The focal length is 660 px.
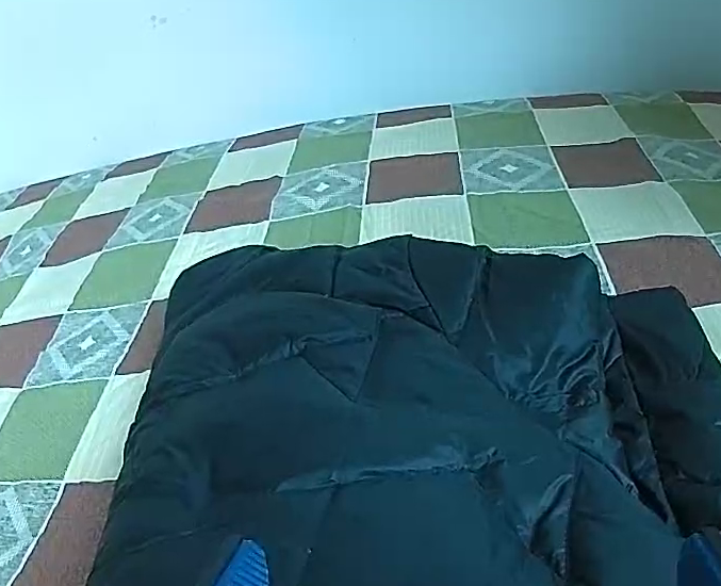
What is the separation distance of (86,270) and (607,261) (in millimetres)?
502

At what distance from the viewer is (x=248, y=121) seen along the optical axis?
0.885 m

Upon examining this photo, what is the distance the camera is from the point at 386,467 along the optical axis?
219 millimetres

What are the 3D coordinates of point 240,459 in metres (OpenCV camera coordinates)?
(-0.044, 0.058, 0.228)

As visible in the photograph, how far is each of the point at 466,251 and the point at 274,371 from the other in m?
0.125

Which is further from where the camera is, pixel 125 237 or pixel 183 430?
pixel 125 237

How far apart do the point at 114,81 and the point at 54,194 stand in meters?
0.180

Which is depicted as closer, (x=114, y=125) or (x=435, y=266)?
(x=435, y=266)

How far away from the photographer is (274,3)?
79.3 centimetres

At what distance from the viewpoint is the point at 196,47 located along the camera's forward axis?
0.837 meters

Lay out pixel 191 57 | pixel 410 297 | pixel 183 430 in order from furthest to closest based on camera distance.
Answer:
1. pixel 191 57
2. pixel 410 297
3. pixel 183 430

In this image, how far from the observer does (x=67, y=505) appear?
0.357 metres

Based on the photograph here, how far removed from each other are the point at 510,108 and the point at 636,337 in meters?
0.540

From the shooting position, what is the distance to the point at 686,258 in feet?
1.499

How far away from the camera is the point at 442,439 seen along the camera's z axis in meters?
0.229

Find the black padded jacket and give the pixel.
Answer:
[424, 547]

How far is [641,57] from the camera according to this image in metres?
0.745

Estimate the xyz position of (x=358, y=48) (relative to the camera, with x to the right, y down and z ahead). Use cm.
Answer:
(-1.2, -31.8, 81.5)
